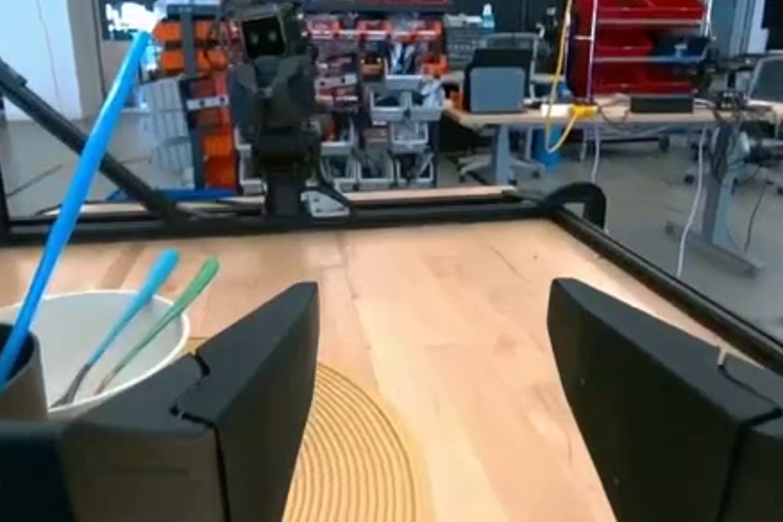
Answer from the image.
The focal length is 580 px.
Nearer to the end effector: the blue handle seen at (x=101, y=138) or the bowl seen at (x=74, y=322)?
The blue handle
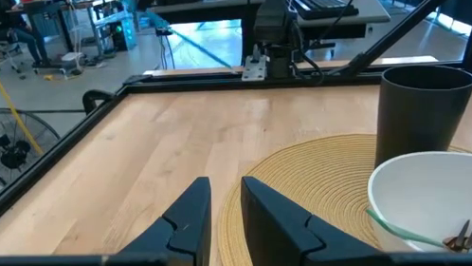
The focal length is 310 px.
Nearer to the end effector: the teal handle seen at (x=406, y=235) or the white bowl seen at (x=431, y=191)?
The teal handle
